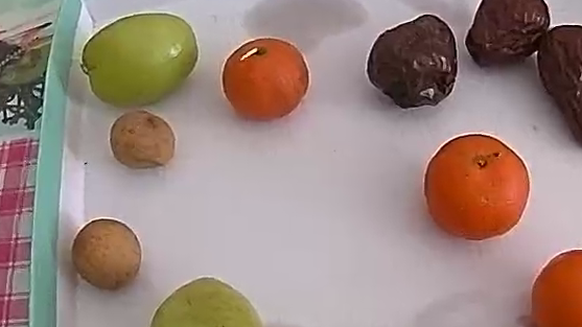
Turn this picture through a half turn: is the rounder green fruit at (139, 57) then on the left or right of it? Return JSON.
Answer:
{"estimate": "right"}
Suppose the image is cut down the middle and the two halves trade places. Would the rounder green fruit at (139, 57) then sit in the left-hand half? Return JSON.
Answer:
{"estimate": "no"}
